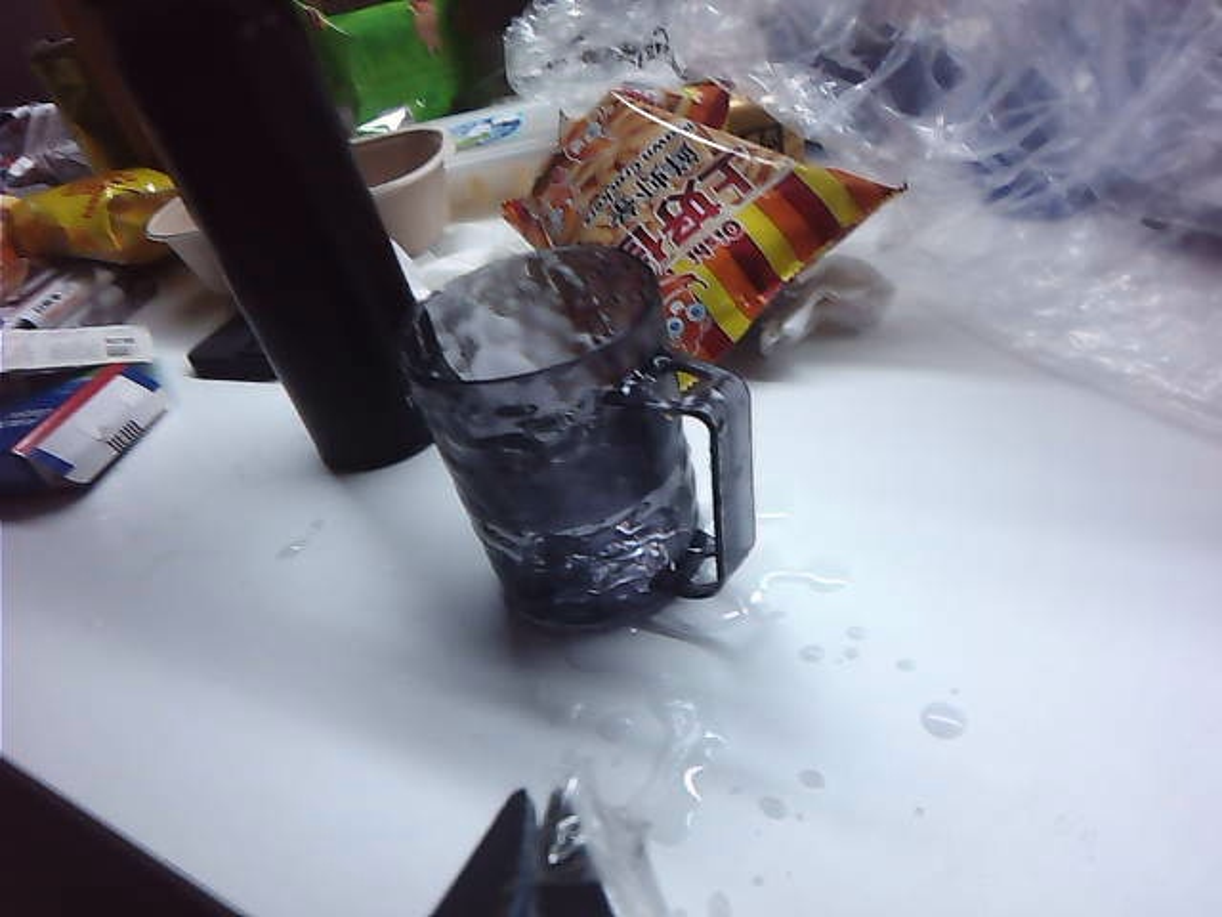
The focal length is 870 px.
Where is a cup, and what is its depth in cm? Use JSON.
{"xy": [554, 396], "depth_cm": 22.0}
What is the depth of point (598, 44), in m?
0.535
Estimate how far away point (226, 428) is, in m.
0.433
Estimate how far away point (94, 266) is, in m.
0.580
